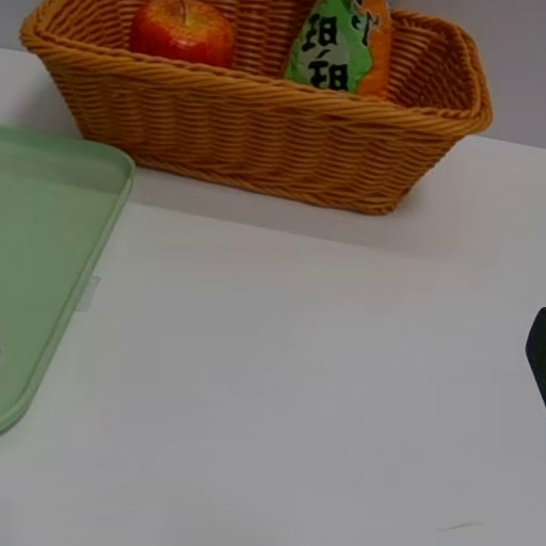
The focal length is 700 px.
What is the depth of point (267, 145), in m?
0.442
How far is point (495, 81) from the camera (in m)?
0.562
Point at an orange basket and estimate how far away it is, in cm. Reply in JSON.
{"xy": [225, 126], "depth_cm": 43.4}
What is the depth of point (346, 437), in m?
0.328
